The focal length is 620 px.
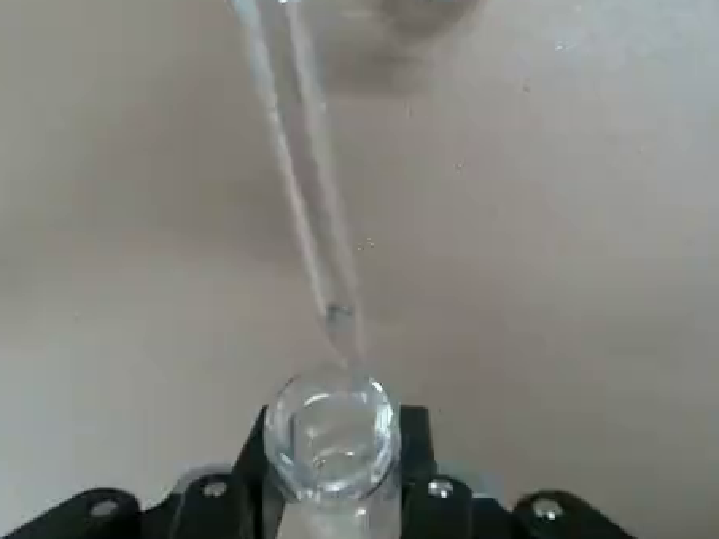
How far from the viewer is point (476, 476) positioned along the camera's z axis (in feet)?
0.964

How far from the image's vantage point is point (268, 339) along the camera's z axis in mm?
321

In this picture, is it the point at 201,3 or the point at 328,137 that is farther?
the point at 201,3

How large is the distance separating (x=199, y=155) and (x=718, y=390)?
0.291 m

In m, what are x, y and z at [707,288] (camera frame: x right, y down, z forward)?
(0.169, 0.009, 0.295)

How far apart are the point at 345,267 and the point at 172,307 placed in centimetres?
9.5

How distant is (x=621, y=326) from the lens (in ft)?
0.974

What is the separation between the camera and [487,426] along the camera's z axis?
11.70 inches

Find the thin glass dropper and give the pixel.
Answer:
(290, 150)

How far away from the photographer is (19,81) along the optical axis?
0.374 m

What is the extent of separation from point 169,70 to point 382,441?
299mm

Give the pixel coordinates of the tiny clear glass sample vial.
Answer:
[333,447]

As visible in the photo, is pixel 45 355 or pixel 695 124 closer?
pixel 695 124

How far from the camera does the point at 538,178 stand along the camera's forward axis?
31.6cm

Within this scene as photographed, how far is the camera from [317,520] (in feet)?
0.472

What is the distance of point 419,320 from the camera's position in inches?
12.27

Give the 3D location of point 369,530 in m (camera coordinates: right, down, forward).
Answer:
(0.003, 0.065, 0.157)

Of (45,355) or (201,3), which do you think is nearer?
(45,355)

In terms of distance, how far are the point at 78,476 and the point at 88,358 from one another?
2.32 inches
